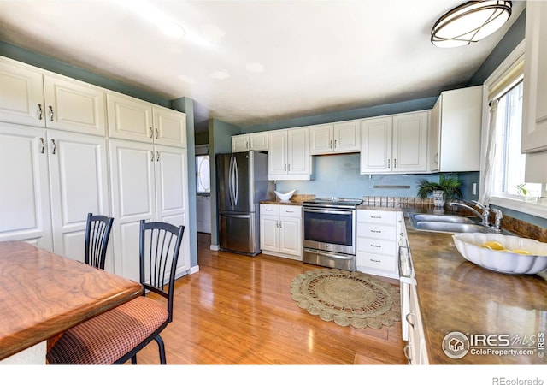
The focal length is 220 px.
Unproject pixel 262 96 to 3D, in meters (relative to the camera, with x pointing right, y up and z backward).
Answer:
(-0.14, 1.26, -2.86)

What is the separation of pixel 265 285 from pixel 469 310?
2.20 m

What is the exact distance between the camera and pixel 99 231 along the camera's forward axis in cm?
166

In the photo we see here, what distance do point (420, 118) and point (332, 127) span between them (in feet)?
3.64

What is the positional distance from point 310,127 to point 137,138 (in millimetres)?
2361

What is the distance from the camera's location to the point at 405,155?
2840 mm

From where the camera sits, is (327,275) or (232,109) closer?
(327,275)

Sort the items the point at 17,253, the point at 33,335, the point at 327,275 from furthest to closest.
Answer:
the point at 327,275, the point at 17,253, the point at 33,335

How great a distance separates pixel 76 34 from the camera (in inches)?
63.6

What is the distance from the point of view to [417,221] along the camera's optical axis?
2068mm

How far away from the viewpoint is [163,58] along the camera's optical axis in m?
1.94

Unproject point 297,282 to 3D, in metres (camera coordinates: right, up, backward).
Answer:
(0.30, -1.10, -2.65)

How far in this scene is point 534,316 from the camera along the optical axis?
64 cm

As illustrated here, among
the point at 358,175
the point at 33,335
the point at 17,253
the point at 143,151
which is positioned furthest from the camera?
the point at 358,175

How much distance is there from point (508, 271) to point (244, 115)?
355 centimetres

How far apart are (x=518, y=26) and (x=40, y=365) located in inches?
116

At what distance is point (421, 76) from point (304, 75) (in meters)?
1.25

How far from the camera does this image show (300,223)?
3.35 metres

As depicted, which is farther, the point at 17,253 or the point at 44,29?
the point at 44,29

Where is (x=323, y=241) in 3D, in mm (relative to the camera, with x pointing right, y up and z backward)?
(714, -702, -3111)

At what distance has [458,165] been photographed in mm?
2121

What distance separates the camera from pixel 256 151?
360 cm

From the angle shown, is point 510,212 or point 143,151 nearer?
point 510,212
